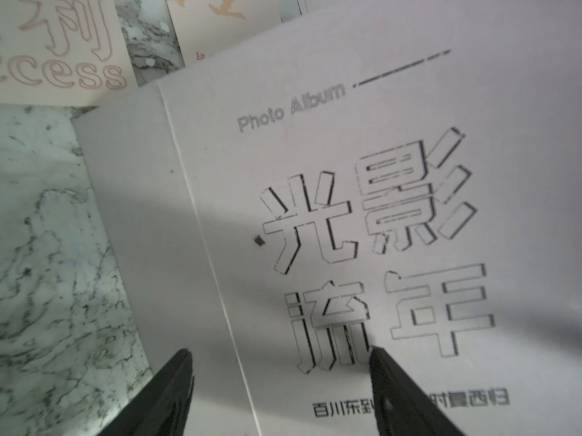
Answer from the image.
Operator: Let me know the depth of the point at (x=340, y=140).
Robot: around 86 mm
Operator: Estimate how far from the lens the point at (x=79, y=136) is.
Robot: around 99 mm
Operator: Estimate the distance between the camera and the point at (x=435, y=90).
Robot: around 81 mm
